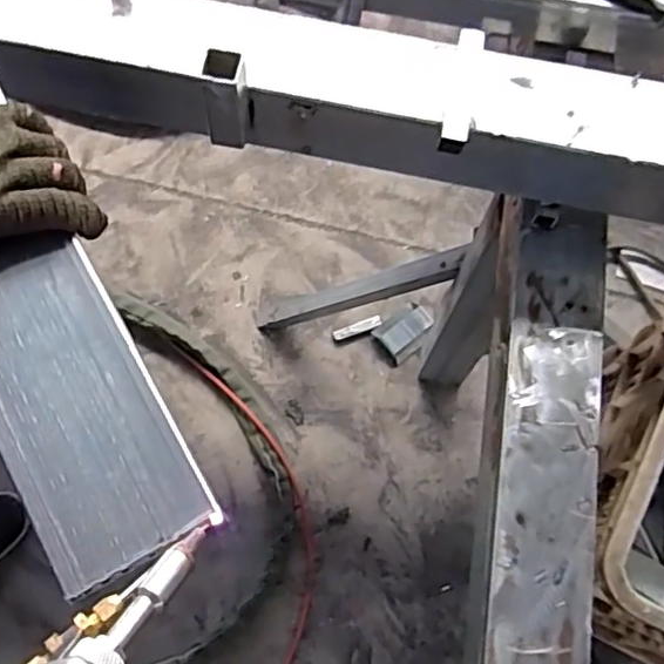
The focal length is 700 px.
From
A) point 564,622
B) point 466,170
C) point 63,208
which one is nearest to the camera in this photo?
point 63,208

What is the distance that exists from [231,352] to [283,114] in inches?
28.27

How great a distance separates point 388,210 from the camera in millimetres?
1381

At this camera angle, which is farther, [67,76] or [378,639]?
[378,639]

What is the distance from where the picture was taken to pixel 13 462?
40.2cm

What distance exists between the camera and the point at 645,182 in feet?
1.973

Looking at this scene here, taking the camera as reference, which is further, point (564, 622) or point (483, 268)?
point (483, 268)

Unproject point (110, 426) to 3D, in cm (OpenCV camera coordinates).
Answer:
(-13.3, 5.7, 41.2)

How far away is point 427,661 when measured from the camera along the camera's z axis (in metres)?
1.120

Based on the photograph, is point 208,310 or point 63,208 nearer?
point 63,208

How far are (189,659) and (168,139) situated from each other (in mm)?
969

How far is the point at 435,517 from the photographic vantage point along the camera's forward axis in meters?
1.197

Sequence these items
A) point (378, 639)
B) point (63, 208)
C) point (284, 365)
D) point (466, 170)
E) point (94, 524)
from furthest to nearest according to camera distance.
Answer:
1. point (284, 365)
2. point (378, 639)
3. point (466, 170)
4. point (63, 208)
5. point (94, 524)

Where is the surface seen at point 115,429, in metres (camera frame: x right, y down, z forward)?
(-0.130, 0.059, 0.411)

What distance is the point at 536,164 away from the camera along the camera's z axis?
60.1 centimetres

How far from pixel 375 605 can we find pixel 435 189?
0.772 metres

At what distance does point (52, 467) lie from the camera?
15.73 inches

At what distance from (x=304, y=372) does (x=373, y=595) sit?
1.312 feet

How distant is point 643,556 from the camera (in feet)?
2.475

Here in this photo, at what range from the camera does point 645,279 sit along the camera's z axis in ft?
4.453

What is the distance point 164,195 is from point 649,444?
1023 mm

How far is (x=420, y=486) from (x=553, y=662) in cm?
66.7

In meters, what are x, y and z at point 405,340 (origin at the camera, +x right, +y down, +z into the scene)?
(0.130, 0.017, 1.286)
